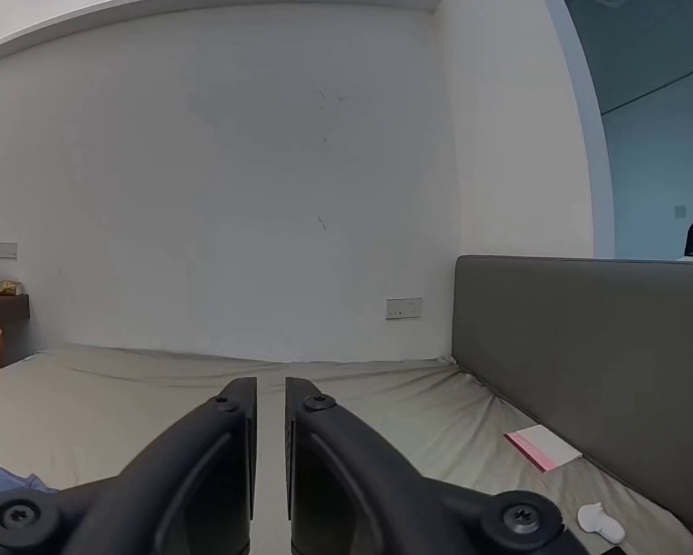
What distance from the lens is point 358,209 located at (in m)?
1.48

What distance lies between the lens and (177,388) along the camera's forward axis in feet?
3.68

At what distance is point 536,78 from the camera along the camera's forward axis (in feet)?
3.22

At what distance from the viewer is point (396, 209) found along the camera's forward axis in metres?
1.49

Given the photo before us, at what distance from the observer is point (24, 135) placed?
132.9 cm

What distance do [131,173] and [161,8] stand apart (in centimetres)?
95.6

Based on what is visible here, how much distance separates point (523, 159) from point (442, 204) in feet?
1.43

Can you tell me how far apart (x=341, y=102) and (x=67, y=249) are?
5.482 ft

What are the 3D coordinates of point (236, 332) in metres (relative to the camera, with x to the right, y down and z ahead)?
(-0.500, 0.262, 1.511)

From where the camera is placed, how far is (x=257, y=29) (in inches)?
54.30

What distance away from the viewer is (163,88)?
4.545ft

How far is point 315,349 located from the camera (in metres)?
1.53

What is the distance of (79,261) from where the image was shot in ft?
4.74

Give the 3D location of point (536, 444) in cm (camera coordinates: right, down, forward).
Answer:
(56.2, 47.5, 82.4)

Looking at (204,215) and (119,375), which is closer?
(119,375)

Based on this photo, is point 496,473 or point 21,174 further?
point 21,174

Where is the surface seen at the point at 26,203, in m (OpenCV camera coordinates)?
(-1.919, -0.411, 1.383)

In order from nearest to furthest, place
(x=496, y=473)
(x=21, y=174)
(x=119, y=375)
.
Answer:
(x=496, y=473)
(x=119, y=375)
(x=21, y=174)

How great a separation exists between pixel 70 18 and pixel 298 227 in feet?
6.08

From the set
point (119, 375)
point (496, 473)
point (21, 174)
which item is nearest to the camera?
point (496, 473)

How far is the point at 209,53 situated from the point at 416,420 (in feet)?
6.12

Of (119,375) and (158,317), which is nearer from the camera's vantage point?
(119,375)

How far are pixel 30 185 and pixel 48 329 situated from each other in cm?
91.7
